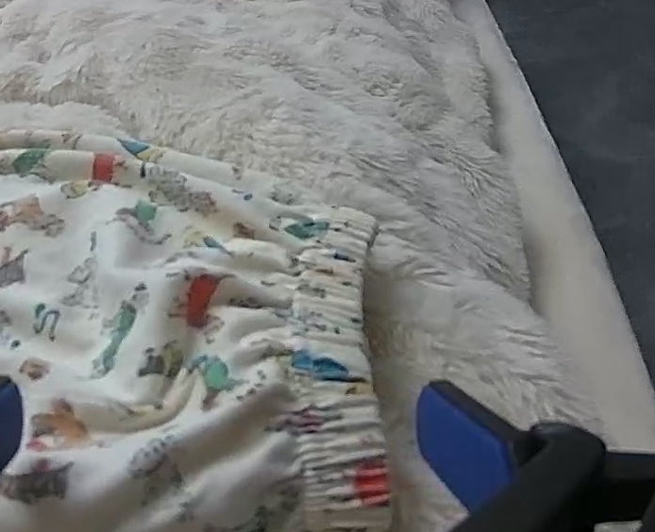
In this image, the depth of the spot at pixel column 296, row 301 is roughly 8.2 inches.
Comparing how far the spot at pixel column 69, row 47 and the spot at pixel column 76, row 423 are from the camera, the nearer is the spot at pixel column 76, row 423.
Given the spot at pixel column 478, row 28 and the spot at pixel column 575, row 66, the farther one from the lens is the spot at pixel column 575, row 66.
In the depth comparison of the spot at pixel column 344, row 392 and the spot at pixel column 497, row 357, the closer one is the spot at pixel column 344, row 392.
